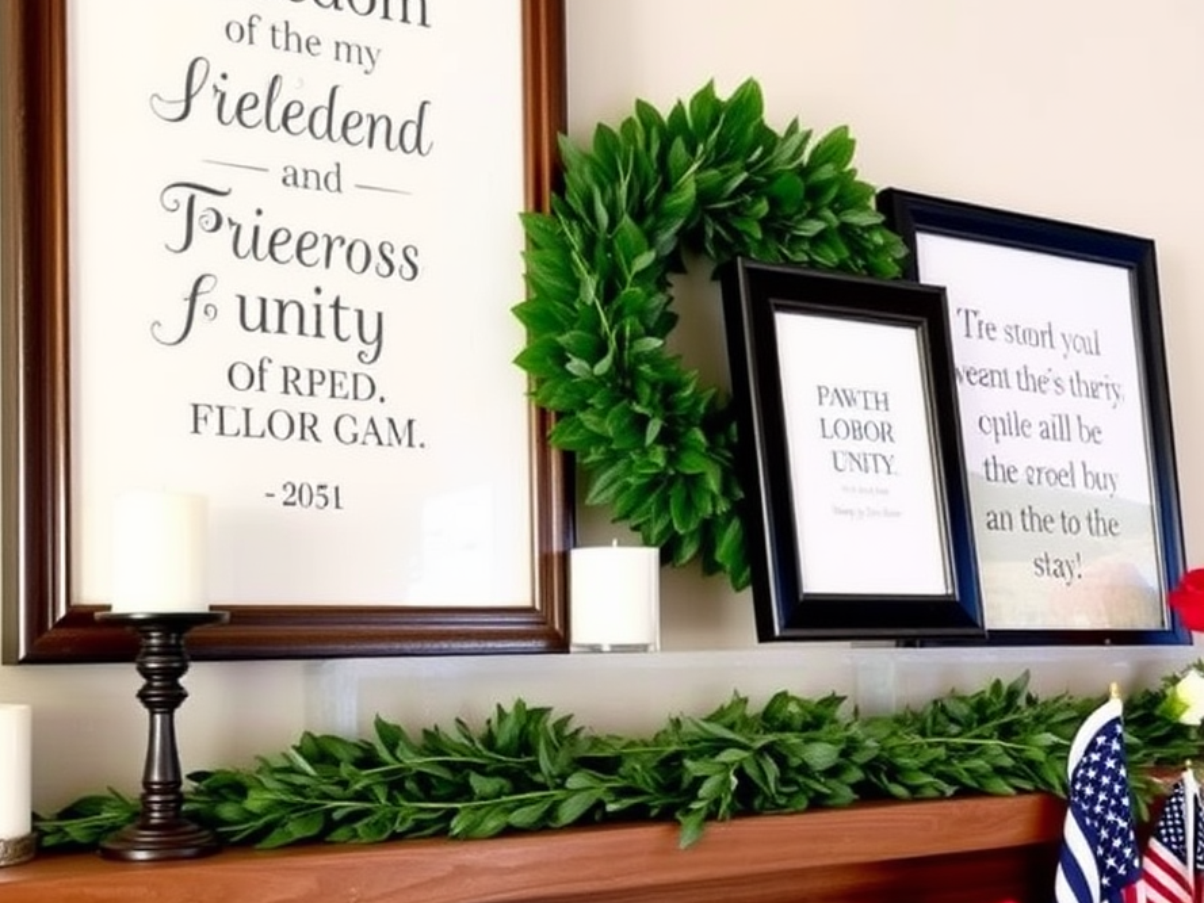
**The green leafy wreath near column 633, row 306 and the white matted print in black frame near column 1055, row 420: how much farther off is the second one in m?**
about 0.34 metres

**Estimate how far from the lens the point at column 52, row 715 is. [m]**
about 1.44 metres

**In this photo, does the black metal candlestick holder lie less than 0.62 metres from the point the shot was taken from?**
no

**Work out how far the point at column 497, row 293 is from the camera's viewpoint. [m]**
about 1.61 metres

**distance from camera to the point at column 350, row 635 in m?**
about 1.51 metres

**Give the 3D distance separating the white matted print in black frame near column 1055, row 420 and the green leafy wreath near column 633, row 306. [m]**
about 0.57 metres

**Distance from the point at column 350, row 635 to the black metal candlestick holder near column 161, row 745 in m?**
about 0.22 metres

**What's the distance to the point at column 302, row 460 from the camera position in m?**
about 1.51 metres

